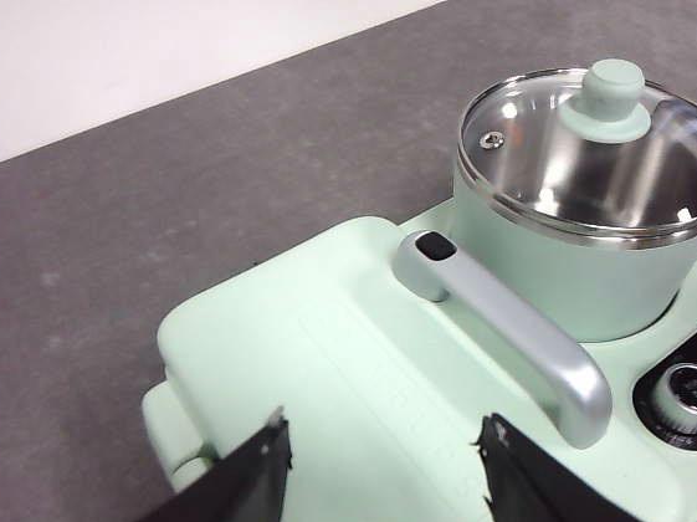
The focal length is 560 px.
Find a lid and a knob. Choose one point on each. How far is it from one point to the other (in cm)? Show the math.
Lid: pixel (619, 148), depth ≈ 31.4 cm
Knob: pixel (691, 397), depth ≈ 29.7 cm
Gap across the image ≈ 13.8 cm
Depth gap = 31.4 - 29.7 = 1.7 cm
Total distance = √(gap across the image² + depth gap²) = √(13.8² + 1.7²) = 13.9 cm
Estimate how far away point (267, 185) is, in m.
0.538
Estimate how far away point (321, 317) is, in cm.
31.7
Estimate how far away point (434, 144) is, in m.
0.577
